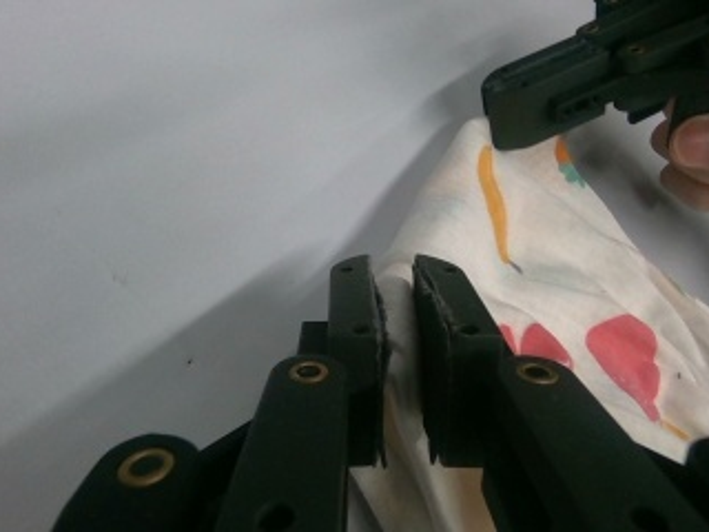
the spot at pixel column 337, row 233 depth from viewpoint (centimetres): 13.3
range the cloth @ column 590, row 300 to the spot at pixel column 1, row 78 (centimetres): 16.6
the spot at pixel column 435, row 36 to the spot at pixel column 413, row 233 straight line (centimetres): 13.5
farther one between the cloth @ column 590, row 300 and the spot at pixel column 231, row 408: cloth @ column 590, row 300
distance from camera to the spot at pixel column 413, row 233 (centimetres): 10.9
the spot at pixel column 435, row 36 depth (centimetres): 20.5
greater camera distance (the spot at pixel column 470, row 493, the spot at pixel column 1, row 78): spot at pixel column 1, row 78
